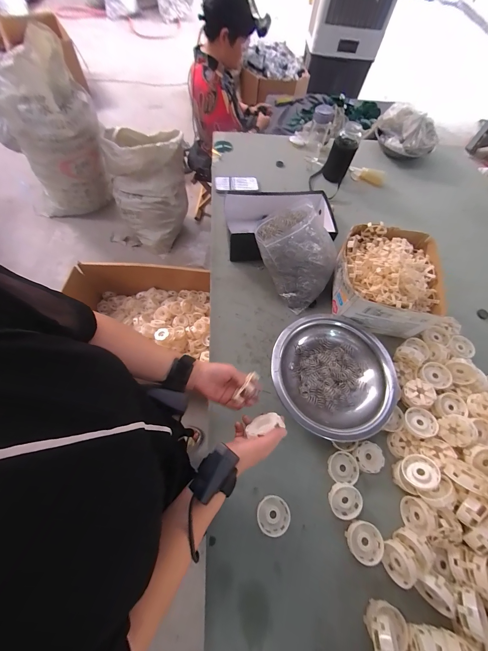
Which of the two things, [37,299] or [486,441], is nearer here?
[37,299]

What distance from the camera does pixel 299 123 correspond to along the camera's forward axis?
1.44 metres

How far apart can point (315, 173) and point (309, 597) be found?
1.30 m

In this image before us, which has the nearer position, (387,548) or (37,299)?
(37,299)

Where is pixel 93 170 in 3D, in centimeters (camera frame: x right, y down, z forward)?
(-86.7, -89.4, 143.3)

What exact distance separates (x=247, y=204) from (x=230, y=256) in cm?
19.5

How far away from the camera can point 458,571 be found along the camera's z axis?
0.48 metres

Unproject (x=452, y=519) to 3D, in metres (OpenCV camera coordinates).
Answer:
(0.413, 0.385, 0.494)

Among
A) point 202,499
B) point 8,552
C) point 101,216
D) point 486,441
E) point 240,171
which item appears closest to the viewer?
point 8,552

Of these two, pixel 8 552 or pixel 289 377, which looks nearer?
pixel 8 552

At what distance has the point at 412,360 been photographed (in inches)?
25.89

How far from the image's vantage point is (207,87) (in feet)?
3.73

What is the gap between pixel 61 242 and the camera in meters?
1.73

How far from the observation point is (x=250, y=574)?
0.49 metres

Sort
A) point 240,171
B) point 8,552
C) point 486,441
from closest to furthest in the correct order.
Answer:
1. point 8,552
2. point 486,441
3. point 240,171

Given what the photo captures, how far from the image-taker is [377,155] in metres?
1.12

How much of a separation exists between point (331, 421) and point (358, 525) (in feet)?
0.67

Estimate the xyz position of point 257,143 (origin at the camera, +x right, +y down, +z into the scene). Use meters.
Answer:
(0.059, -0.810, 1.108)

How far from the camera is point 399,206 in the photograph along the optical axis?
97.5 centimetres

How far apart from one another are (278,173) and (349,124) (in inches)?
11.32

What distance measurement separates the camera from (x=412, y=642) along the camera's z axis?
437 mm

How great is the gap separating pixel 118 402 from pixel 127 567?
150 millimetres

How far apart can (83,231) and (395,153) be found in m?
1.89
